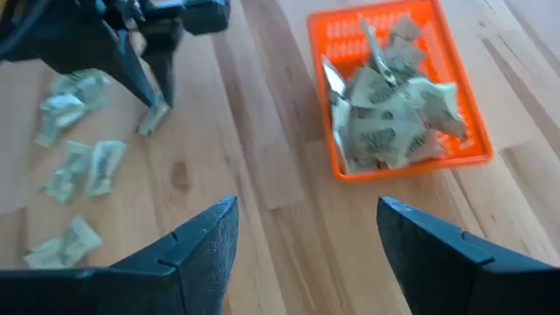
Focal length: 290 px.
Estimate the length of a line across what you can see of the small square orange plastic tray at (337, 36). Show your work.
Physical span ≈ 11.3 cm
Opposite edges: (320, 100), (467, 77)
Span in pixels = √((467 - 320)² + (100 - 77)²) = 149 px
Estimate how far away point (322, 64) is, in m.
0.238
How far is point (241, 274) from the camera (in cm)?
24.4
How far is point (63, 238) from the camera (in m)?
0.261
